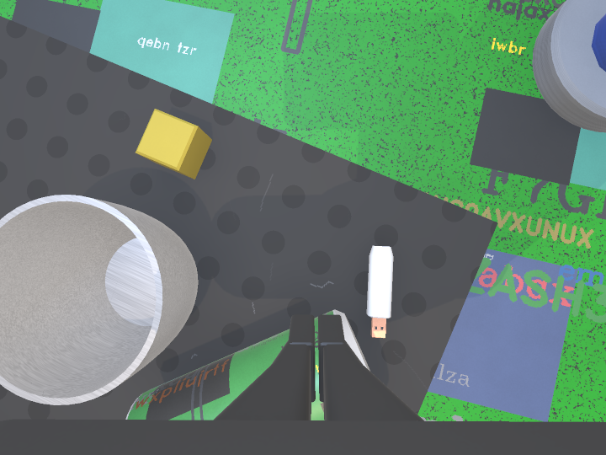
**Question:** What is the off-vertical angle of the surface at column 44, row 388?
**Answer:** 0°.

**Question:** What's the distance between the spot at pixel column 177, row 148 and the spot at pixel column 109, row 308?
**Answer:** 11.1 centimetres.

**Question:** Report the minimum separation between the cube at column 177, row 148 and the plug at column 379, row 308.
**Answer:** 12.1 centimetres.

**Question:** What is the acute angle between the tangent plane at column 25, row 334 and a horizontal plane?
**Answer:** 87°.

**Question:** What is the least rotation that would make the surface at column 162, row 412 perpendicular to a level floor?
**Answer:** 40°.

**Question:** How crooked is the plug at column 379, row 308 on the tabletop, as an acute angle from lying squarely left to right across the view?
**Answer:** 87°.

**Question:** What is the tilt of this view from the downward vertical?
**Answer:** 4°.

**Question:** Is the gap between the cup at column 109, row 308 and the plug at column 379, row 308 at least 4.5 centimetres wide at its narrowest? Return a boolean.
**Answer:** True

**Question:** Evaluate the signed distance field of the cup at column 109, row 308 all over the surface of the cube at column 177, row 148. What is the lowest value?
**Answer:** 3.0 centimetres.

